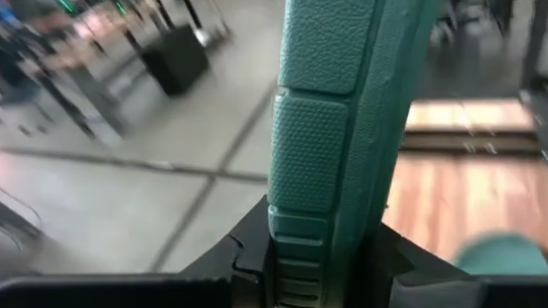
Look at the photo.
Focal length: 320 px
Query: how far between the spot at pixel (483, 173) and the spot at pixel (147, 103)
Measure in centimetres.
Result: Roughly 360.1 cm.
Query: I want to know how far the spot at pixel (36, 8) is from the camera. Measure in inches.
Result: 125.7 in or so.
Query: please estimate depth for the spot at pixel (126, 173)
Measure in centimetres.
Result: That's 276.4 cm.
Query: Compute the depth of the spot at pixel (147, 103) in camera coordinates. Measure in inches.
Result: 144.1 in, roughly.
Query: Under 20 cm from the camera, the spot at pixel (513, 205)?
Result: nope
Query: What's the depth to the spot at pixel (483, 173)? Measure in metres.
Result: About 0.629 m from the camera.
